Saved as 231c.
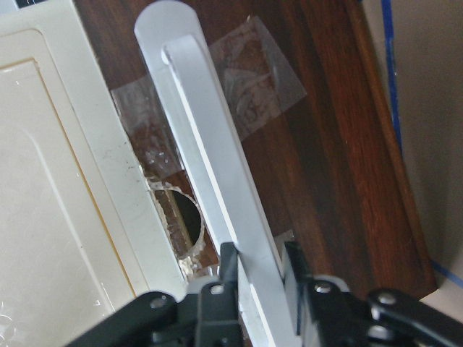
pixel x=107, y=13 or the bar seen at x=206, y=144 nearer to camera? The bar seen at x=206, y=144
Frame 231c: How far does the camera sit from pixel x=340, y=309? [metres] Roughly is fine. About 0.09 m
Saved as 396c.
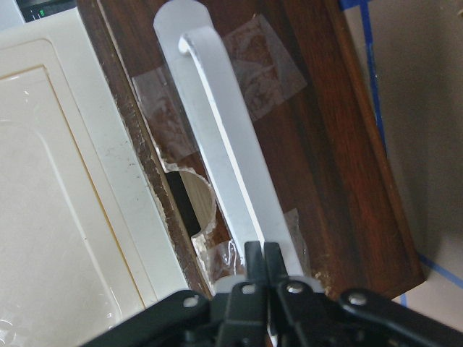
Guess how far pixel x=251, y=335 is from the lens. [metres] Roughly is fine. About 0.08 m
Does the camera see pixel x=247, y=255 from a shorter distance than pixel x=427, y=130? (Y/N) Y
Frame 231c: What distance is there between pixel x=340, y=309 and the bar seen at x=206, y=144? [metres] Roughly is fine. About 0.08 m
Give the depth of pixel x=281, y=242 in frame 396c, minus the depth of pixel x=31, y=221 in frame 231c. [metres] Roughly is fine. -0.08 m
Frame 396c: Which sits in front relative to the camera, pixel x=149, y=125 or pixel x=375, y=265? Pixel x=149, y=125
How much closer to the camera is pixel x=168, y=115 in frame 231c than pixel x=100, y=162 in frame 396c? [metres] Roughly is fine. 0.11 m
